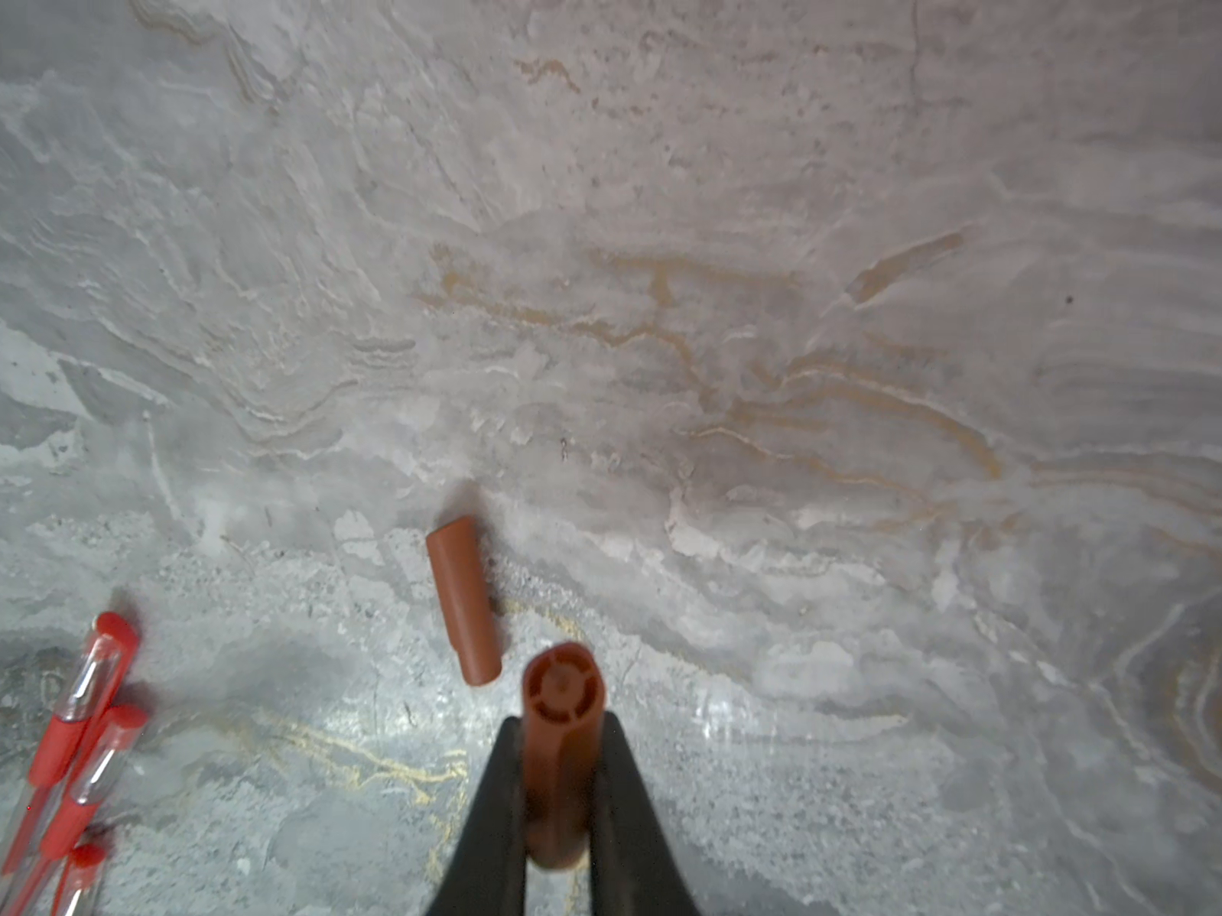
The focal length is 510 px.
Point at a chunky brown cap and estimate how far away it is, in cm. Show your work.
Pixel: (560, 763)
Edge pixels: (521, 755), (599, 756)
Span in the image = sqrt((599 - 521)^2 + (756 - 755)^2) = 78 px
Physical span: about 1.1 cm
Depth = focal length * physical span / span in the image = 510 * 1.1 / 78 = 7.2 cm
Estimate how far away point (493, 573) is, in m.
0.139
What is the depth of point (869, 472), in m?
0.120
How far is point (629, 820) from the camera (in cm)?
6.7
